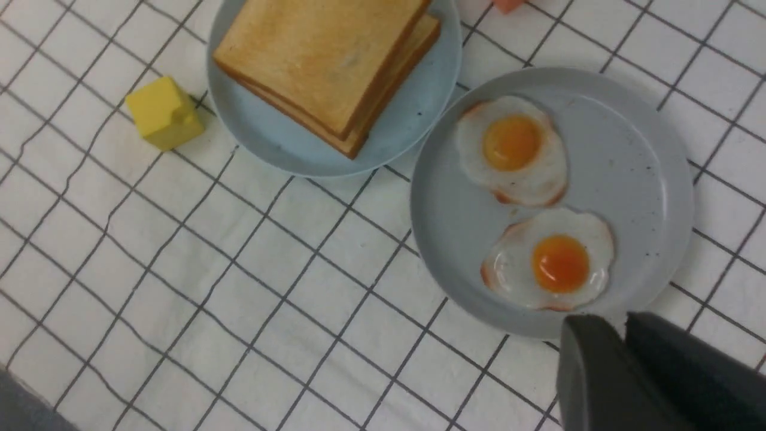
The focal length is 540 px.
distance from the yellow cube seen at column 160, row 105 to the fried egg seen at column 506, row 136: 24.3 cm
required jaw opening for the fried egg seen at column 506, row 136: 7.1 cm
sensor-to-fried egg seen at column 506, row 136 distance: 37.9 cm
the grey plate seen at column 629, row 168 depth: 37.8 cm
